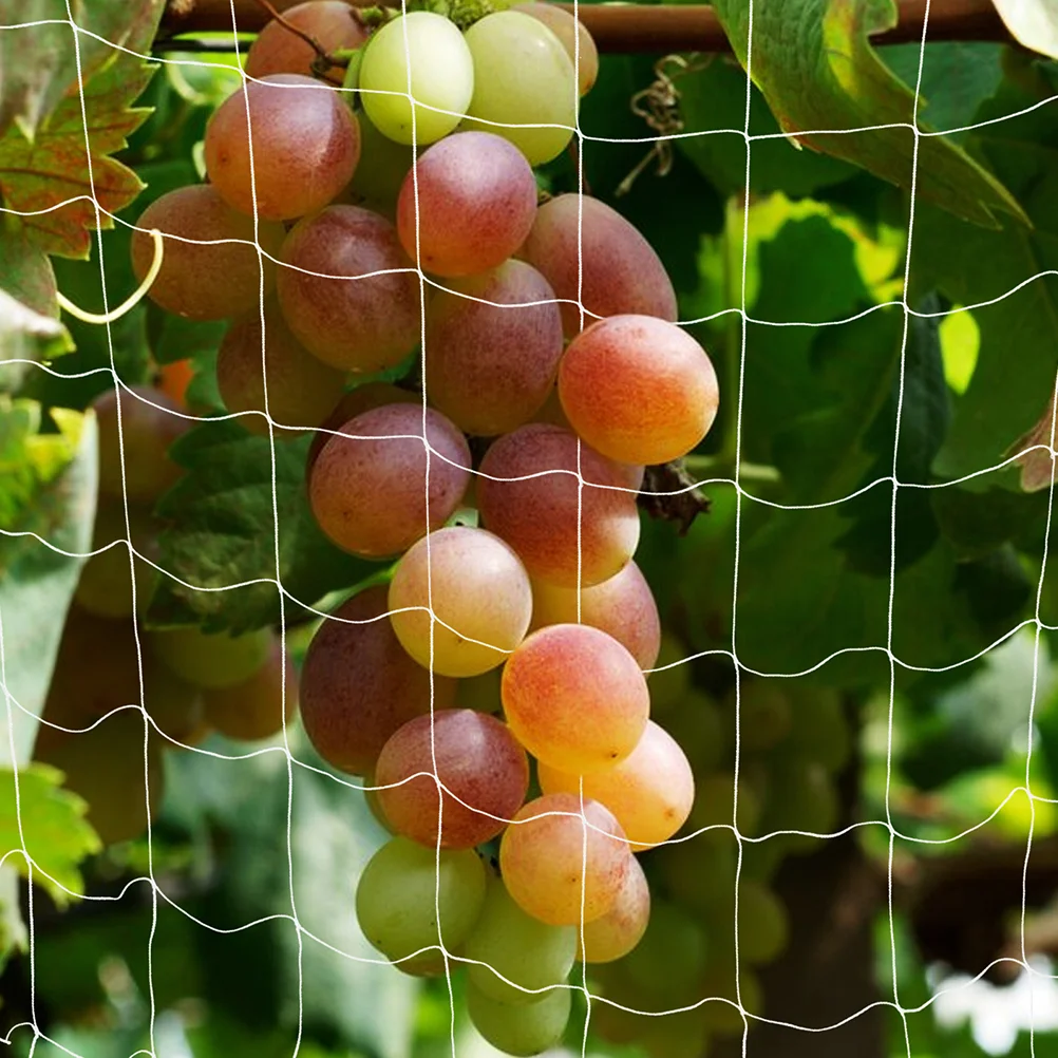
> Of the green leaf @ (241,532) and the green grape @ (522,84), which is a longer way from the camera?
The green leaf is more distant.
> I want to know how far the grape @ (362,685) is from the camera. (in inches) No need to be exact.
Estimated at 15 in.
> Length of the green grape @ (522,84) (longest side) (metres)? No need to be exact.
Around 0.02 m, longest side.
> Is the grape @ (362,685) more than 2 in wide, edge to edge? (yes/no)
No
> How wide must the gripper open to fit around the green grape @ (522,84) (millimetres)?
Around 15 mm across.
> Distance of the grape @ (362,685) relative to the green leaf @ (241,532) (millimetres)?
About 91 mm.
